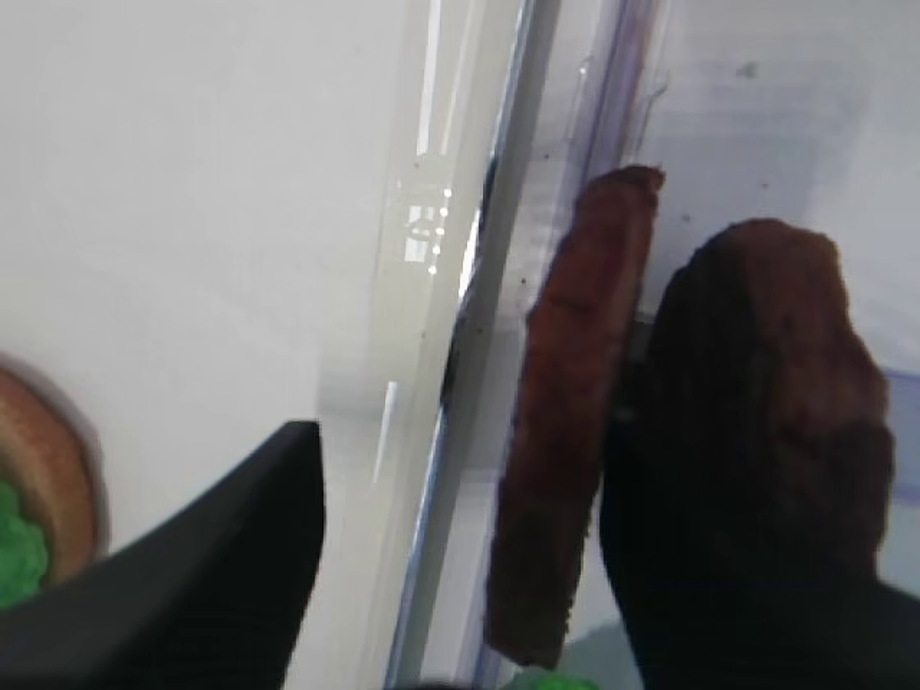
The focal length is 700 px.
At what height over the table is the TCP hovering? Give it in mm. 67
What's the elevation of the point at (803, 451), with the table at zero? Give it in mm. 93
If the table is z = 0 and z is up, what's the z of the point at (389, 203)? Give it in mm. 0
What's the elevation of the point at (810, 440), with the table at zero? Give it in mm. 93
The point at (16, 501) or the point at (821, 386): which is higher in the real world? point at (821, 386)
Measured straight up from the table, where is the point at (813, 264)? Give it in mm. 68
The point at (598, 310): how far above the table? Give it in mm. 83
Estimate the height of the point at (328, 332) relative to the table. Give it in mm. 0
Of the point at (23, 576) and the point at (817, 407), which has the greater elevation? point at (817, 407)
